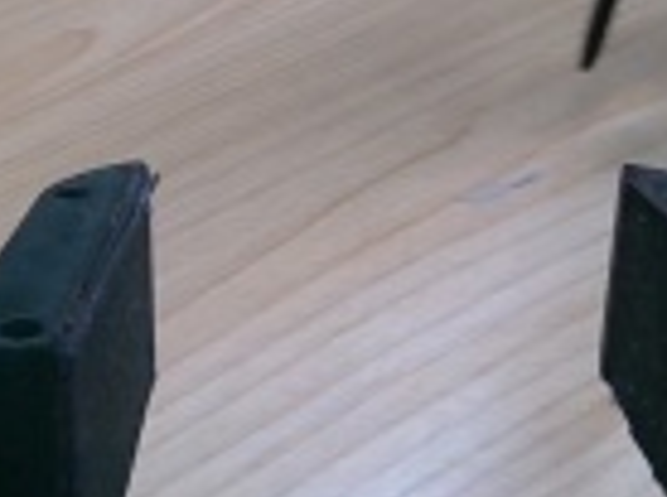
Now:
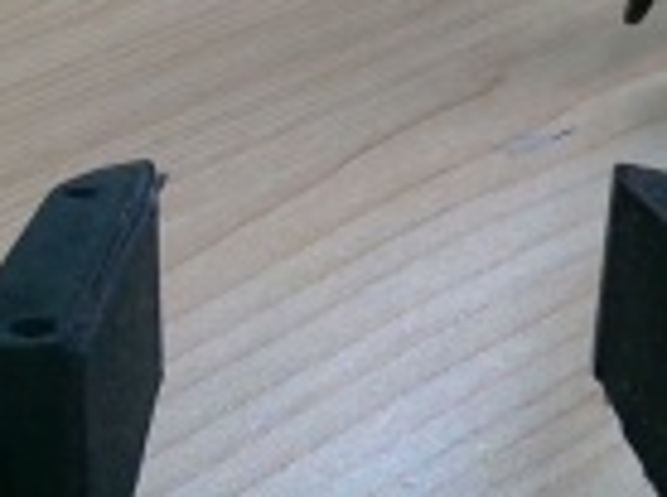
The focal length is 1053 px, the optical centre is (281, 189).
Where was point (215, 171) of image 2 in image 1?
[189, 235]
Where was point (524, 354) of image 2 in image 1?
[481, 399]
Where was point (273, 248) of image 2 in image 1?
[242, 307]
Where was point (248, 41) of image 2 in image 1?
[226, 107]
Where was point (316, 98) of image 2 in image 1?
[288, 159]
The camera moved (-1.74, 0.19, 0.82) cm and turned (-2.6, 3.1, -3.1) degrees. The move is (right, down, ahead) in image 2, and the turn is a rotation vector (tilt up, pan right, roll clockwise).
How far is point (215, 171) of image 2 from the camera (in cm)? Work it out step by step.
Same point in image 1: (189, 235)
Lens distortion: small
Without the rotation = (189, 235) rotated by (2.6, -3.1, 3.1) degrees = (130, 181)
Parallax in x = 130 − 215 = -85 px
Pixels from centre = 130 − 281 = -151 px
Depth = (focal length × move right − pixels from centre × move ahead) ÷ parallax = (1053 × (-1.74) − (-151) × 0.82) ÷ (-85) = (-1832.22 − (-123.82)) ÷ (-85) = -1708.4 ÷ (-85) = 20.1 cm
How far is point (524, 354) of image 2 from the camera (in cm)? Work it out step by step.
Same point in image 1: (481, 399)
Lens distortion: small
Without the rotation = (481, 399) rotated by (2.6, -3.1, 3.1) degrees = (411, 357)
Parallax in x = 411 − 524 = -113 px
Pixels from centre = 411 − 281 = 130 px
Depth = (focal length × move right − pixels from centre × move ahead) ÷ parallax = (1053 × (-1.74) − 130 × 0.82) ÷ (-113) = (-1832.22 − 106.6) ÷ (-113) = -1938.82 ÷ (-113) = 17.2 cm
